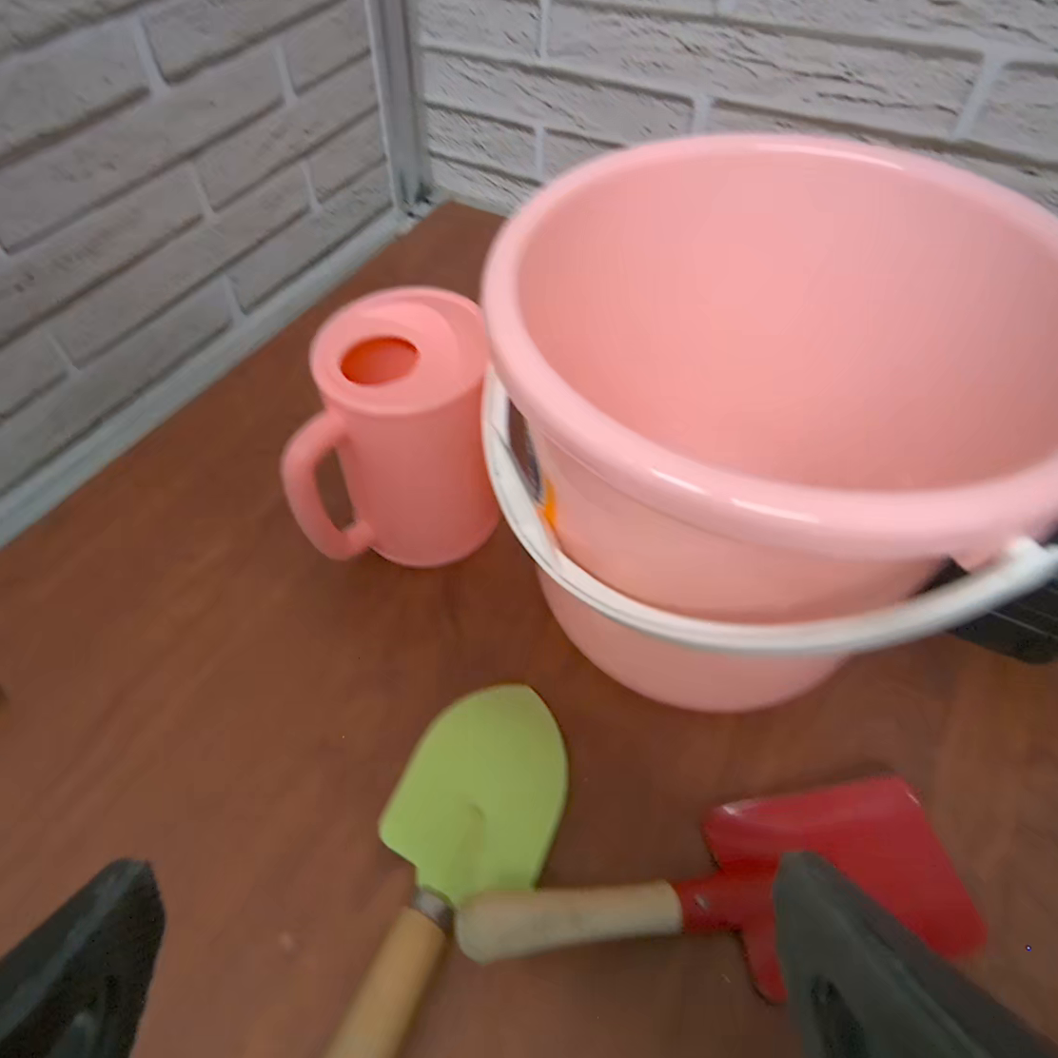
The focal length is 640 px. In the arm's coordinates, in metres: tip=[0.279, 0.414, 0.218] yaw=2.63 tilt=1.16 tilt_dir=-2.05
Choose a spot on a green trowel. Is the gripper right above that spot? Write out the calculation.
Green trowel: pixel (476, 792)
Where the gripper would land: (516, 1032)
Gap right in the image: about -0.017 m
Gap up in the image: about 0.088 m
Image right, in the arm's axes = (cos(yaw), sin(yaw)) = (cos(2.63), sin(2.63)) = (-0.872, 0.490)
Image up, in the arm's axes = (-sin(yaw), cos(yaw)) = (-0.490, -0.872)
Move = gap right * image right + gap up * image up = -0.017 * (-0.872, 0.490) + 0.088 * (-0.490, -0.872) = (-0.028, -0.085) m
Target = tip + move = (0.279, 0.414) + (-0.028, -0.085) = (0.251, 0.329) m
Length of the move = sqrt((-0.028)^2 + (-0.085)^2) = 0.089 m
Lined up (within 0.02 m)? 0.089 >= 0.02, so no
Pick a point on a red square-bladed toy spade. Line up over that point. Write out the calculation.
Red square-bladed toy spade: pixel (862, 839)
Where the gripper would land: (516, 1032)
Gap right in the image: about 0.153 m
Gap up in the image: about 0.063 m
Image right, in the arm's axes = (cos(yaw), sin(yaw)) = (cos(2.63), sin(2.63)) = (-0.872, 0.490)
Image up, in the arm's axes = (-sin(yaw), cos(yaw)) = (-0.490, -0.872)
Move = gap right * image right + gap up * image up = 0.153 * (-0.872, 0.490) + 0.063 * (-0.490, -0.872) = (-0.164, 0.020) m
Target = tip + move = (0.279, 0.414) + (-0.164, 0.020) = (0.115, 0.434) m
Length of the move = sqrt((-0.164)^2 + 0.020^2) = 0.165 m
Lined up already (within 0.02 m)? 0.165 >= 0.02, so no
